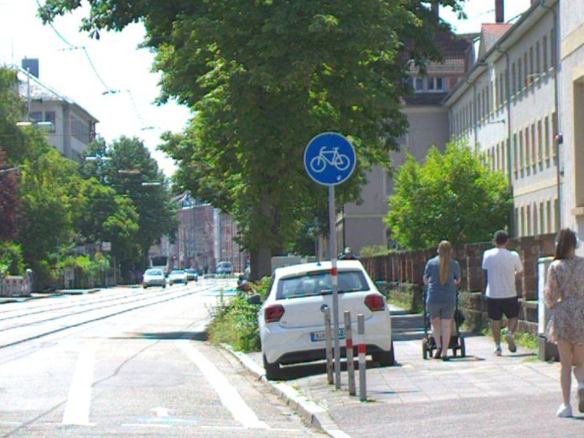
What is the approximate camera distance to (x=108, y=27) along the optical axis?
2601 inches

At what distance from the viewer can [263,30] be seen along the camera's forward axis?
2049 inches

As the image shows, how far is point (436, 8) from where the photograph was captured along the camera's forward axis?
63244 mm

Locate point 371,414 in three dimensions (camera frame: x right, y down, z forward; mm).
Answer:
(787, 1914, 27164)

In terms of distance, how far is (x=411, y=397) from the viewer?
94.3ft

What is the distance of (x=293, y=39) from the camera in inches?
2015

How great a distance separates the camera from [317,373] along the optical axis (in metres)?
36.2

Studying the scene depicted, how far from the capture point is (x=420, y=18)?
58.5 meters

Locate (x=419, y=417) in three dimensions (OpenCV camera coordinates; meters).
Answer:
(1.24, 1.91, 26.63)

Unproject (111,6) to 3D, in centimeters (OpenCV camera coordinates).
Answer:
(-433, -504, 6599)

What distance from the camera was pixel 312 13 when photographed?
5110cm

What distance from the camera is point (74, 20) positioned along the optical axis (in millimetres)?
65884
